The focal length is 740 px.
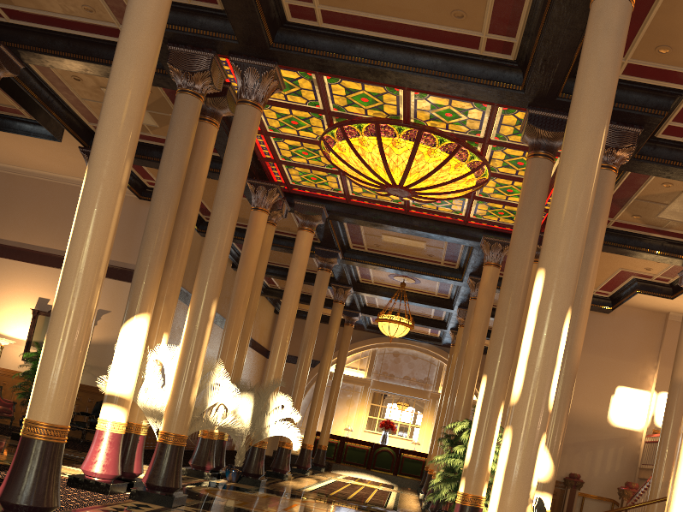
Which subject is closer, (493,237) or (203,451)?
(203,451)

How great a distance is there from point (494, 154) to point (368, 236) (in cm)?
658

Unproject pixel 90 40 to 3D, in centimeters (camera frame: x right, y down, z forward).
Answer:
(-364, -301, 1170)

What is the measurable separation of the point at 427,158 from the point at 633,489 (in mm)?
8544

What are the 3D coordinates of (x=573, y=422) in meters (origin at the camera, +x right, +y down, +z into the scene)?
(6.28, 4.38, 19.22)

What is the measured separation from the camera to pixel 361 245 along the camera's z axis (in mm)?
19414

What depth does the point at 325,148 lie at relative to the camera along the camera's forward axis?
1319cm

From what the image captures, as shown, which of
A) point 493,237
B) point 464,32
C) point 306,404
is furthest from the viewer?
point 306,404

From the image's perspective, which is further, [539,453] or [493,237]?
[493,237]

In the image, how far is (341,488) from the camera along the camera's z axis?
18911mm

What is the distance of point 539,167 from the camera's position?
987cm

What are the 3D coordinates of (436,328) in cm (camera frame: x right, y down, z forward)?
(350, 260, 2696)

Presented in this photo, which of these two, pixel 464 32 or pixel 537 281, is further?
pixel 464 32

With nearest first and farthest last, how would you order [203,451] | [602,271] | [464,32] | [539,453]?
[539,453] < [464,32] < [203,451] < [602,271]

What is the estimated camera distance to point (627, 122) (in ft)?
32.0

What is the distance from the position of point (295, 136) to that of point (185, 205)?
3070 millimetres

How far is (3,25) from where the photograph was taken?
11881 mm

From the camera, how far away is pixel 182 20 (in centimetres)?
1027

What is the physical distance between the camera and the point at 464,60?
975 centimetres

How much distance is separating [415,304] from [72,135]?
11888 mm

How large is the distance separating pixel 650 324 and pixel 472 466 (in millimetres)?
12690

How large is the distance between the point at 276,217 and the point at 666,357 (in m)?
11.0

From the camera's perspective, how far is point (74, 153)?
58.2 feet
